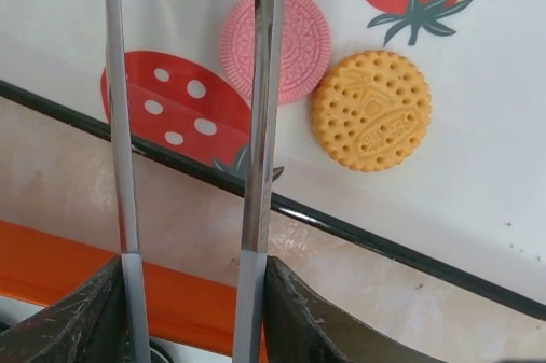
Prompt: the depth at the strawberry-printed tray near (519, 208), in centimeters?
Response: 20.9

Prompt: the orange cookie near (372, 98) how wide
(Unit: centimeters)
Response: 4.8

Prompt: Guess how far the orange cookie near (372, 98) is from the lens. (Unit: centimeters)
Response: 18.6

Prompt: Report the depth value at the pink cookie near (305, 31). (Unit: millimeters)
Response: 185

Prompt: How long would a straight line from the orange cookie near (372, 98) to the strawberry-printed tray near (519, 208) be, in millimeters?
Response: 90

